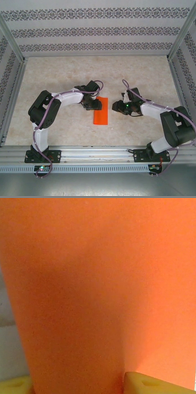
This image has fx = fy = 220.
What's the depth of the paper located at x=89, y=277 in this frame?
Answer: About 0.08 m.
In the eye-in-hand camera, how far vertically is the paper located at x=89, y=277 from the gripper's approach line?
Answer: 0.05 m up.
